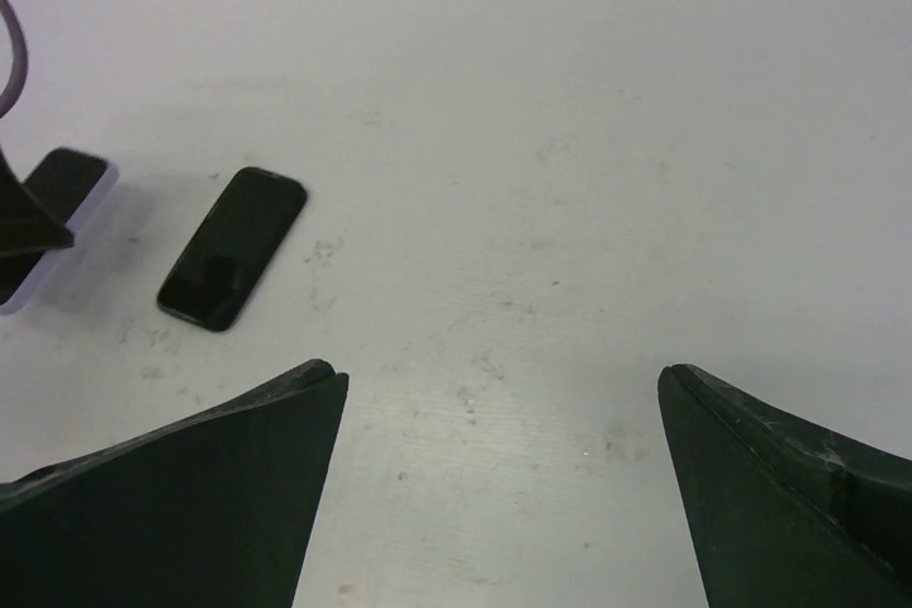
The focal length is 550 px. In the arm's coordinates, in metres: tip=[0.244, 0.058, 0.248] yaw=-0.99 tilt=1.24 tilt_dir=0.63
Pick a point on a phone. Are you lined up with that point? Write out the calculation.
Phone: at (217, 271)
Going straight down, the gripper lands at: (559, 459)
Offset right in the image ~ -0.285 m
Offset up in the image ~ 0.157 m
Image right, in the arm's axes = (cos(yaw), sin(yaw)) = (cos(-0.99), sin(-0.99)) = (0.549, -0.836)
Image up, in the arm's axes = (-sin(yaw), cos(yaw)) = (0.836, 0.549)
Move = offset right * image right + offset up * image up = -0.285 * (0.549, -0.836) + 0.157 * (0.836, 0.549) = (-0.025, 0.324) m
Goal = tip + move = (0.244, 0.058) + (-0.025, 0.324) = (0.219, 0.382) m
Distance to move = sqrt((-0.025)**2 + 0.324**2) = 0.325 m
Lined up (within 0.02 m)? 0.325 >= 0.02, so no
